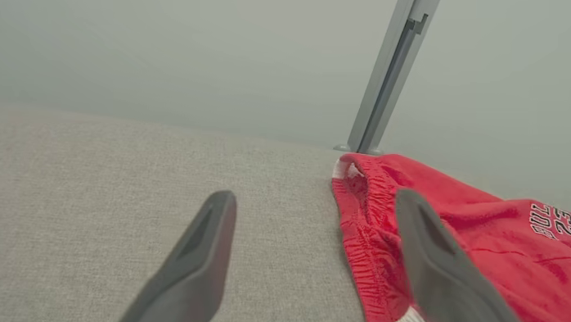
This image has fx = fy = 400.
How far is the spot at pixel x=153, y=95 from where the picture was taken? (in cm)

Somewhere near 66.1 cm.

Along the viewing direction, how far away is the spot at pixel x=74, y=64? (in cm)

I'd estimate 61.8 cm.

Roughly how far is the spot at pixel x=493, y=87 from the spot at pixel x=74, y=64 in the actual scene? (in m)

Estimated: 0.729 m.

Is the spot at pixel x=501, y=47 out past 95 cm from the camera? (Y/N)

N

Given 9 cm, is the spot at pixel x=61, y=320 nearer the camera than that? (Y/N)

N

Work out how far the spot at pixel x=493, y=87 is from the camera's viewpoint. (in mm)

Around 760 mm.

